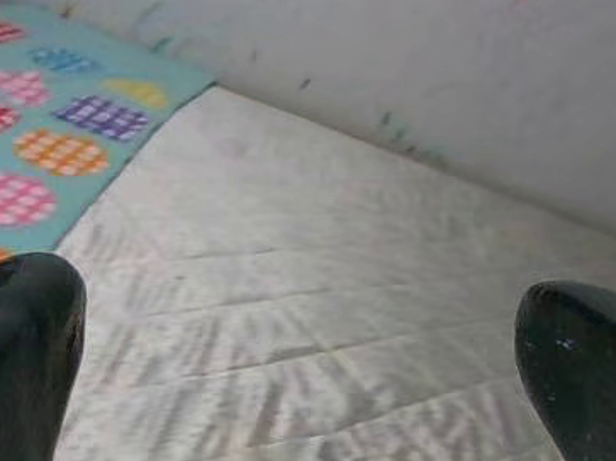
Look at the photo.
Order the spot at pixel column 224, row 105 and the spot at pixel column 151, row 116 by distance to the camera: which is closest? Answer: spot at pixel column 151, row 116
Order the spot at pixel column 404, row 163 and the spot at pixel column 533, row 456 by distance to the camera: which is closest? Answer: spot at pixel column 533, row 456
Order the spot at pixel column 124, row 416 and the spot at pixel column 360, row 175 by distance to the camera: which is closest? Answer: spot at pixel column 124, row 416
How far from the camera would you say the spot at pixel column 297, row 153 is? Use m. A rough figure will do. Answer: 1.2
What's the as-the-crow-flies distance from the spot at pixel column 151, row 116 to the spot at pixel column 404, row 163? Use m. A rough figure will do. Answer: 0.5
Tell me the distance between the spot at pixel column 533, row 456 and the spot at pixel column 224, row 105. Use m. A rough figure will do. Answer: 0.8
